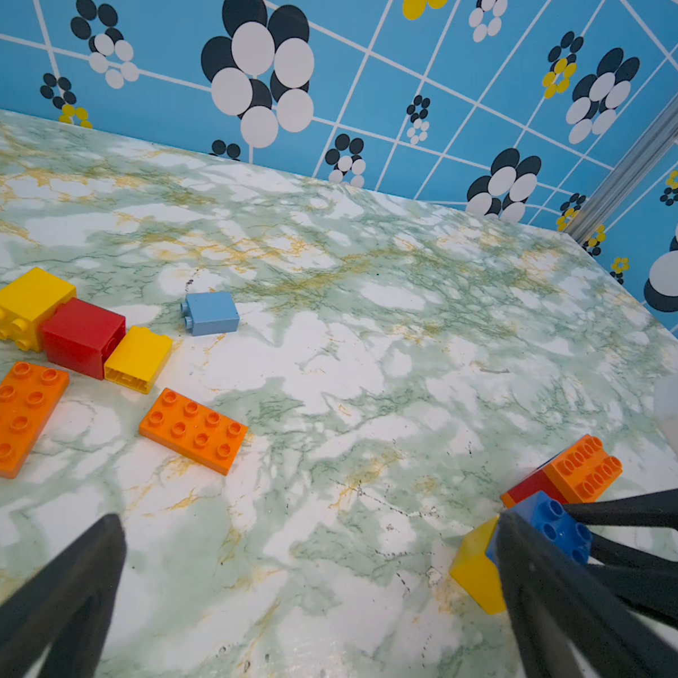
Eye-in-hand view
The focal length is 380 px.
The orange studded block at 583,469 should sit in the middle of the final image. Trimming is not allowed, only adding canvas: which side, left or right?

Right

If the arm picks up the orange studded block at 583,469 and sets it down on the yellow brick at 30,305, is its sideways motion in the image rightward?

No

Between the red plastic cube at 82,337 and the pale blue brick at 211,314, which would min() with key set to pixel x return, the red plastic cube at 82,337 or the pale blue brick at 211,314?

The red plastic cube

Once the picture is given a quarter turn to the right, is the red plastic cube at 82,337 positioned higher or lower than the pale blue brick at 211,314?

Higher

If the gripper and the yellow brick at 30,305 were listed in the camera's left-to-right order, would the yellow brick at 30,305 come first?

Yes

